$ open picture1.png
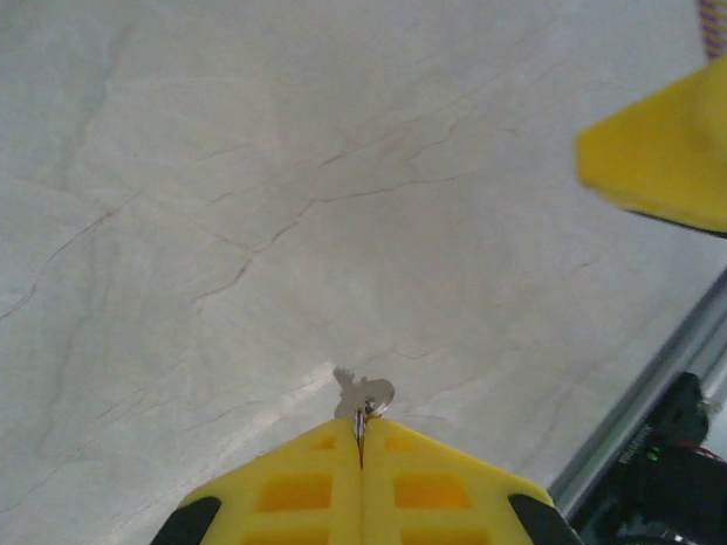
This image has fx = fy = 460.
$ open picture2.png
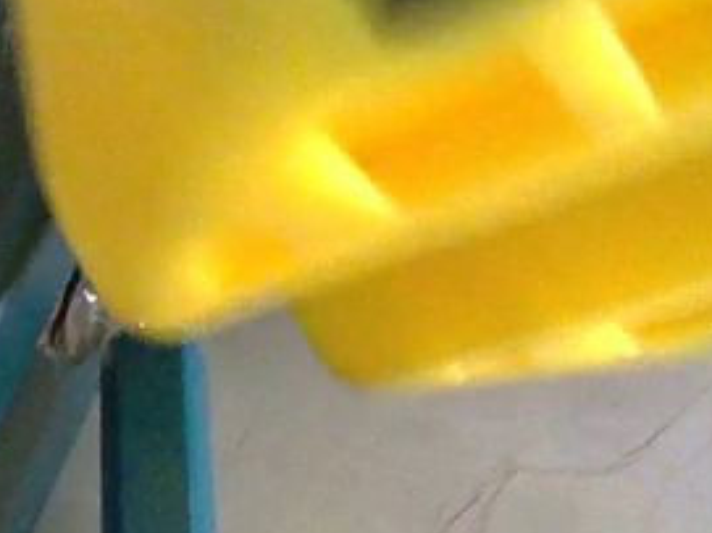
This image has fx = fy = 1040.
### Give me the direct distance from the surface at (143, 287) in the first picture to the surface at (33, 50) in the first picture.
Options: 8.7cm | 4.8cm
8.7cm

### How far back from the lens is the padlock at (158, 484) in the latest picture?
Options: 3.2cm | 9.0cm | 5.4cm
9.0cm

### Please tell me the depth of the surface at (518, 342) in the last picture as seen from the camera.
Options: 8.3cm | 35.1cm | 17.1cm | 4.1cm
8.3cm

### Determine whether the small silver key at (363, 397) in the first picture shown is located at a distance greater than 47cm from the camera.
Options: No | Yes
No

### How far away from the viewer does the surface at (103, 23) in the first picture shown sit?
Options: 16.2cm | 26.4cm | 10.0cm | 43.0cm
16.2cm

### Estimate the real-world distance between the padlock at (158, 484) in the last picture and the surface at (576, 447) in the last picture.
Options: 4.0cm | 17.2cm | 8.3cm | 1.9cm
8.3cm

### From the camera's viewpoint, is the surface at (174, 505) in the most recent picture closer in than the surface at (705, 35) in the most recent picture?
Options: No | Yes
No

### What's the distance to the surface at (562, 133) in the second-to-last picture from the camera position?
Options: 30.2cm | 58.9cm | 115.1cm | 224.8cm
30.2cm

